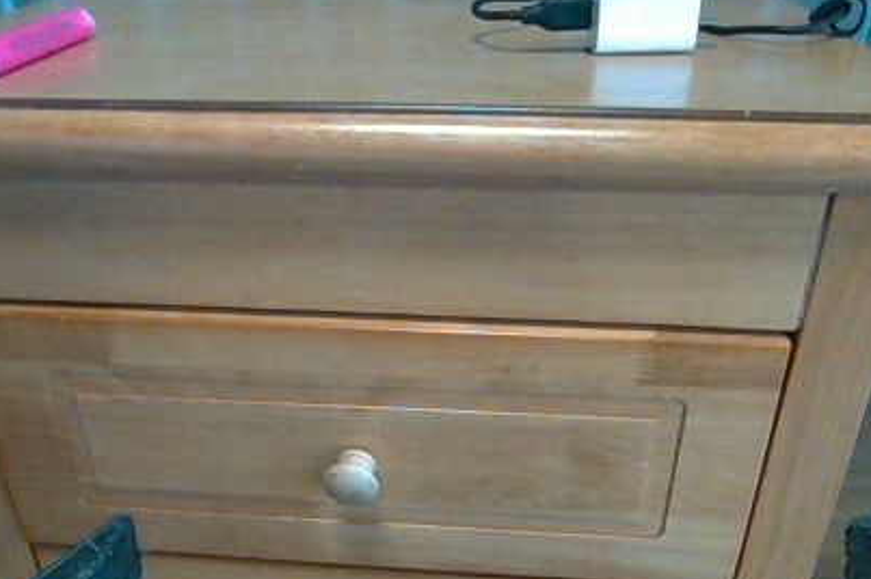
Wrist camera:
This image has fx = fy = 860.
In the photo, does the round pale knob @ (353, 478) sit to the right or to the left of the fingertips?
Left.

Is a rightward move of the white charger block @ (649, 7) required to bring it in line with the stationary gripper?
No.

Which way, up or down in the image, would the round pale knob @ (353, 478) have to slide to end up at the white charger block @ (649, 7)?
Up.

